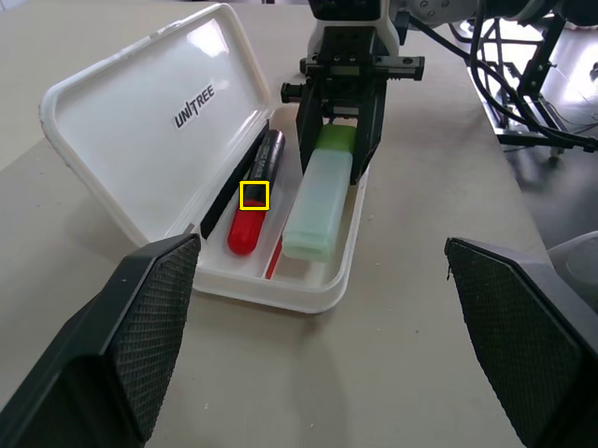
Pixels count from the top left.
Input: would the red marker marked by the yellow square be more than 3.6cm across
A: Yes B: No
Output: B
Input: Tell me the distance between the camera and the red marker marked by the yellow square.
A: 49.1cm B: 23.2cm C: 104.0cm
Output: B
